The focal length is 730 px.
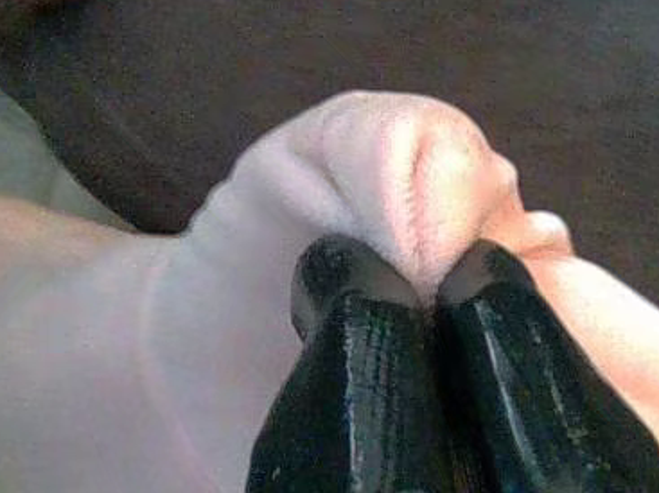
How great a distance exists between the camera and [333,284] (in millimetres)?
82

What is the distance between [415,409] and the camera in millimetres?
64

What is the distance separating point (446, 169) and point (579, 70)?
0.205 meters

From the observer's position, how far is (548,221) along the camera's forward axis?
0.390 ft

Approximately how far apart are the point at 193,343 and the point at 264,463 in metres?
0.084

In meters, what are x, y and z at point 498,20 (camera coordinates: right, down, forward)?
(0.067, -0.090, 0.284)

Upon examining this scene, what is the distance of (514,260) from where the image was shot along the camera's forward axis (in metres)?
0.084

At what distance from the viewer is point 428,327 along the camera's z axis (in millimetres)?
84

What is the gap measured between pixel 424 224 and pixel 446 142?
0.015 metres

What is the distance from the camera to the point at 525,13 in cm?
28.3

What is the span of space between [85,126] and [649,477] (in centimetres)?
32.4

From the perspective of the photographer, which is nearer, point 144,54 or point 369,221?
point 369,221

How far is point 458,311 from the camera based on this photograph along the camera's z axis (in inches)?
3.02

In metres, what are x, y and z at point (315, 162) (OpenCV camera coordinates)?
(-0.002, -0.013, 0.110)

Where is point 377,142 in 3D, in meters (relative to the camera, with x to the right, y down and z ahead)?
(0.006, -0.014, 0.098)

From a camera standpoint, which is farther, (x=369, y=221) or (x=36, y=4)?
(x=36, y=4)

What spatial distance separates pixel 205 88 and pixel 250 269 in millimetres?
201

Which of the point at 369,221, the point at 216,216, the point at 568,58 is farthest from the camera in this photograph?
the point at 568,58

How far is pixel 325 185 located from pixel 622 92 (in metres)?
0.206

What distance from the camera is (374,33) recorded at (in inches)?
11.60

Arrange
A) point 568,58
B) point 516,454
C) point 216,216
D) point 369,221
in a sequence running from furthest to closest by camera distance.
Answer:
point 568,58 → point 216,216 → point 369,221 → point 516,454

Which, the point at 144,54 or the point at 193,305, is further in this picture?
the point at 144,54

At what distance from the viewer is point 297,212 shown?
4.44 inches
